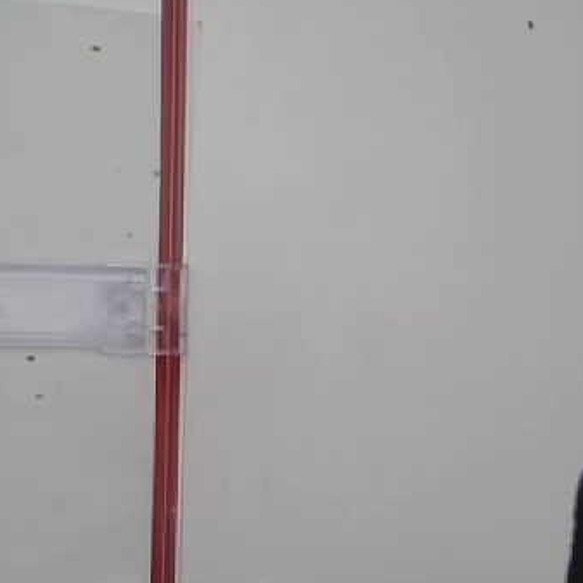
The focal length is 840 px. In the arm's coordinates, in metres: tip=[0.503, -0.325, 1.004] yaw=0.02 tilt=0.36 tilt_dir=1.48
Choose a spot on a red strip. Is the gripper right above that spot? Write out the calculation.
Red strip: pixel (163, 533)
Going straight down, the gripper lands at: (248, 366)
Error right in the picture ≈ -0.036 m
Error up in the picture ≈ -0.070 m
Picture right, in the arm's axes = (cos(yaw), sin(yaw)) = (cos(0.02), sin(0.02)) = (1.000, 0.020)
Picture up, in the arm's axes = (-sin(yaw), cos(yaw)) = (-0.020, 1.000)
Move = error right × picture right + error up × picture up = -0.036 × (1.000, 0.020) + (-0.070) × (-0.020, 1.000) = (-0.035, -0.071) m
New position = tip + move = (0.503, -0.325) + (-0.035, -0.071) = (0.468, -0.396) m
Length of the move = √((-0.035)² + (-0.071)²) = 0.079 m
Lined up (within 0.02 m)? 0.079 ≥ 0.02, so no
